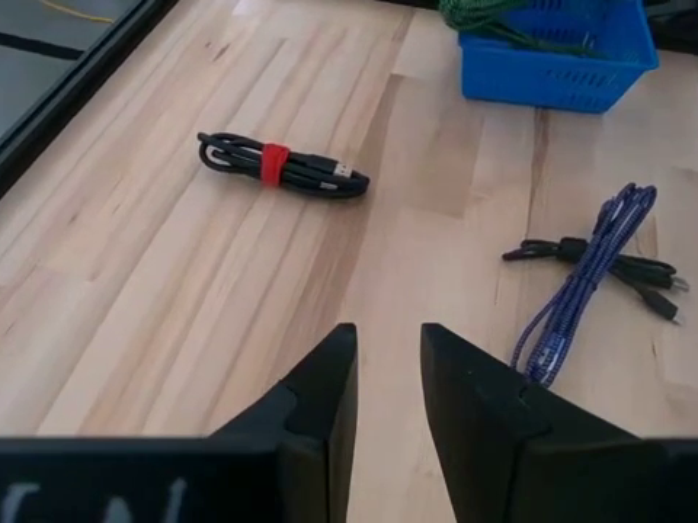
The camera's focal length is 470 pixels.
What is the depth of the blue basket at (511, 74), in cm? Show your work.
Physical size ≈ 14.6 cm
Edge pixels: (463, 56), (656, 56)
Size in pixels = 656 − 463 = 193 px
Depth = focal length × physical size / size in pixels = 470 × 14.6 / 193 = 35.6 cm
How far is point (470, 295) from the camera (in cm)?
31.1
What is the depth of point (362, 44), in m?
0.46
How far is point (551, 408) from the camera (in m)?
0.07
